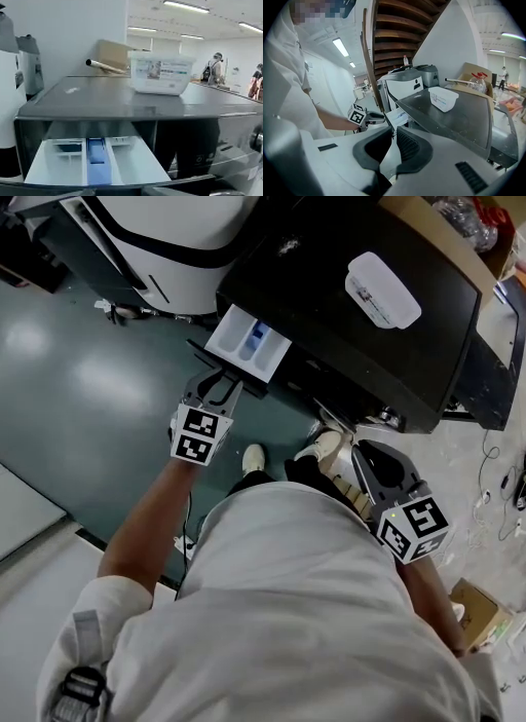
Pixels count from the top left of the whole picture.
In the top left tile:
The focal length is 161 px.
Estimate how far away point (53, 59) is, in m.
1.466
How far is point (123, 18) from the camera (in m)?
1.562
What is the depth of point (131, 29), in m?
4.961
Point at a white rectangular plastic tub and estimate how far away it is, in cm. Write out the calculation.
Pixel: (160, 73)
Edges: (131, 71), (190, 77)
Size in the image = sqrt((190 - 131)**2 + (77 - 71)**2) = 59 px
Real size ~ 14.3 cm
Depth = focal length * real size / size in the image = 161 * 14.3 / 59 = 39.0 cm
